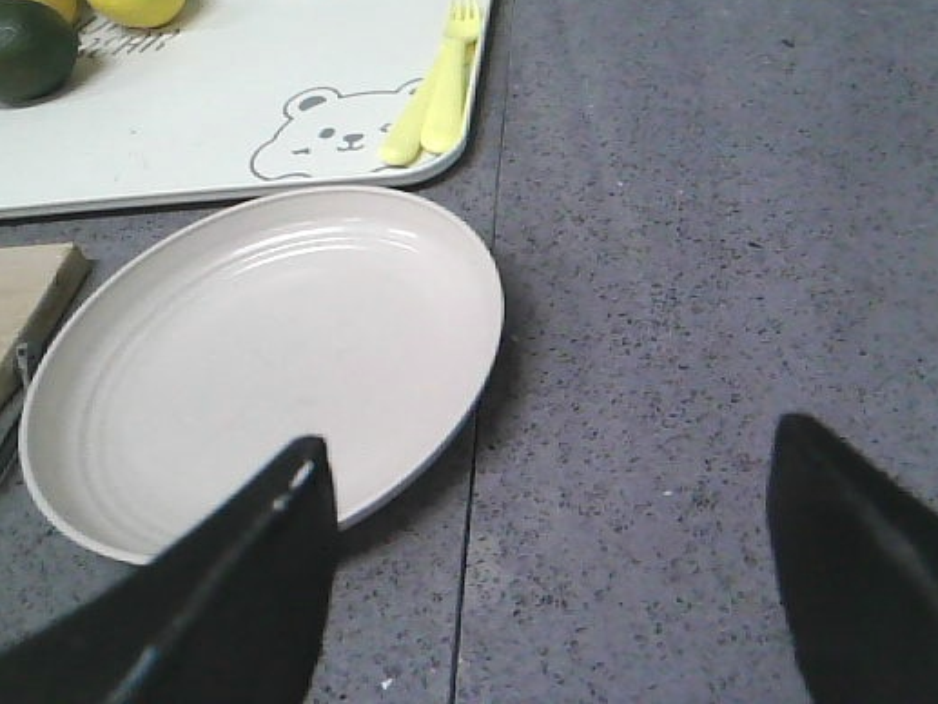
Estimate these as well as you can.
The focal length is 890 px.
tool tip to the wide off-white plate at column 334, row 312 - 0.312 m
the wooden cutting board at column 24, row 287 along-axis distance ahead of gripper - 0.304 m
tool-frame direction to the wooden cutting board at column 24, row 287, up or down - down
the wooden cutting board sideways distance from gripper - left: 0.258 m
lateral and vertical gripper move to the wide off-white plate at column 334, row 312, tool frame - left: 0.102 m; down: 0.102 m
